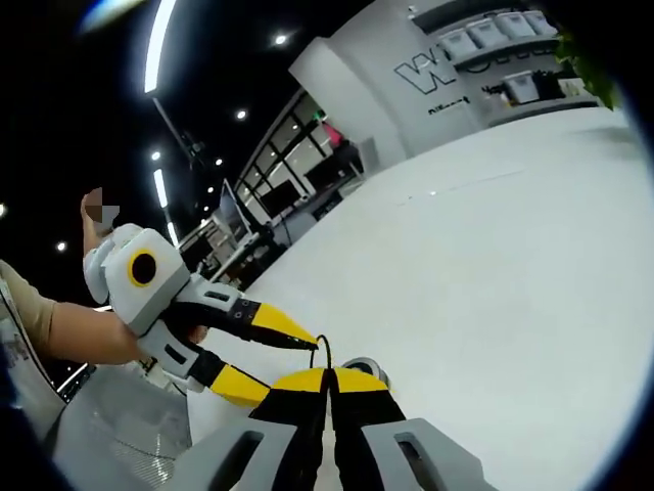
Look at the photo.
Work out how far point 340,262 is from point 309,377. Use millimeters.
299 millimeters
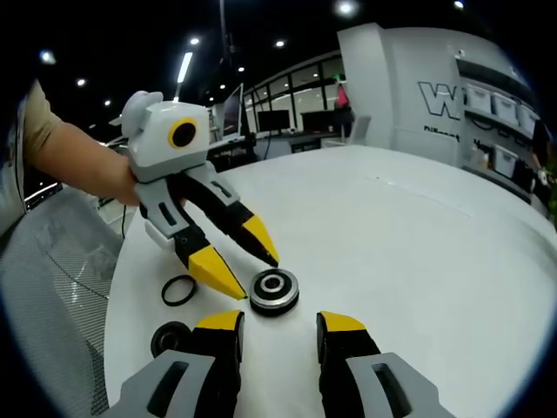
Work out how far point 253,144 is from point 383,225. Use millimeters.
690 millimeters
